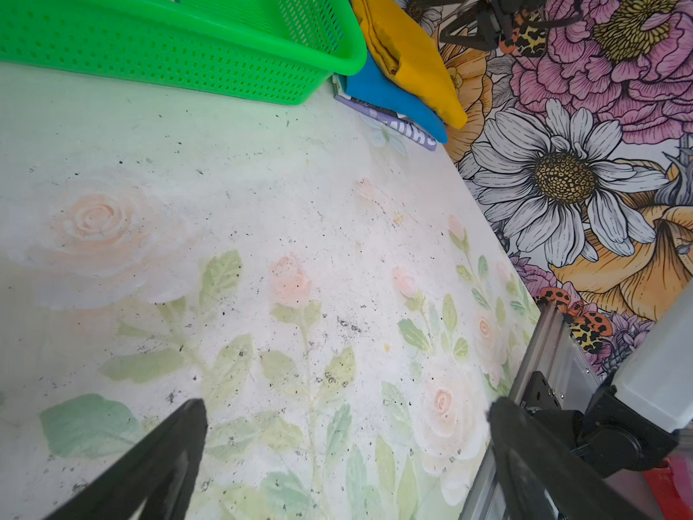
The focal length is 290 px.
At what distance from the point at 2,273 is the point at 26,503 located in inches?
4.68

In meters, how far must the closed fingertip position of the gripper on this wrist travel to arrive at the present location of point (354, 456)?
0.202

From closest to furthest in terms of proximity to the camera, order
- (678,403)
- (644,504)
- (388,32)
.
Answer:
(678,403)
(388,32)
(644,504)

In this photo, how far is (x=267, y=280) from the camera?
10.67 inches

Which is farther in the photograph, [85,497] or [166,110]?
[166,110]

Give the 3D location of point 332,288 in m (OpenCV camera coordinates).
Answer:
(-0.015, 0.028, 0.310)

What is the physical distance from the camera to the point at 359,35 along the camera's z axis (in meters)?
0.332

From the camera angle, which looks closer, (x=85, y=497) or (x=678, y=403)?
(x=85, y=497)

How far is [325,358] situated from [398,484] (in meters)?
0.128

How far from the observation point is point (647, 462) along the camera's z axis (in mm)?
306

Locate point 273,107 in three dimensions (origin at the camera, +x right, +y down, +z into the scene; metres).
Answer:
(-0.089, -0.174, 0.351)

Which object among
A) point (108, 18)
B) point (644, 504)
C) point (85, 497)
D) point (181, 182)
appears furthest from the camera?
point (644, 504)

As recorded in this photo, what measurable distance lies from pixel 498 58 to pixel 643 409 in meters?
0.560

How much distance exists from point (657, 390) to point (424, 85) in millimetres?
449

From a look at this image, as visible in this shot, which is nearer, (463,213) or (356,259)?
(356,259)

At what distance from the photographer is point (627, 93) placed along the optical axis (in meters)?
0.451

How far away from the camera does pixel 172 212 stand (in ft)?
0.800

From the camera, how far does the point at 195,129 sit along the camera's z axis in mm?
281

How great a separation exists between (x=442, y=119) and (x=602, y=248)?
0.377 m

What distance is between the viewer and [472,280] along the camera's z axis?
47.1 centimetres

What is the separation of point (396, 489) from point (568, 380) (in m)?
0.445

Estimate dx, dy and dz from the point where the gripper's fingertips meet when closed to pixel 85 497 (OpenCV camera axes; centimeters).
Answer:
(-5.4, -0.2, -3.4)

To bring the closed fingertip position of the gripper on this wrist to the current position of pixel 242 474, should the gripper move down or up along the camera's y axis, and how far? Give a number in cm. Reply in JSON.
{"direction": "down", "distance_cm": 9.3}

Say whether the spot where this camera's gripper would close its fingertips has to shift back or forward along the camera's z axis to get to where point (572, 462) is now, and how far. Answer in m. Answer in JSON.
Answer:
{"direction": "back", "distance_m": 0.028}

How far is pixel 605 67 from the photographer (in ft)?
1.497

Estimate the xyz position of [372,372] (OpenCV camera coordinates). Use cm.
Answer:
(2.7, 10.7, 30.3)

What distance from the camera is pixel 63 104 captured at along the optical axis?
225mm
